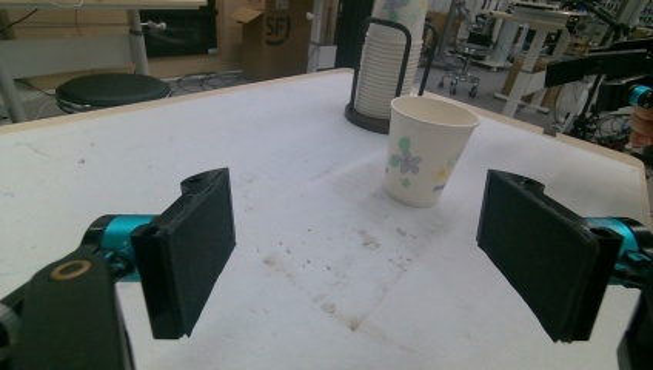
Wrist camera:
> I'm wondering whether the cup near <433, 125> is less wide than 0.1m. Return JSON.
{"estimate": true}
> Please estimate the real-world length of the cup near <433, 125>, taking its longest visible dimension. In metres, please. Return JSON.
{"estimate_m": 0.097}
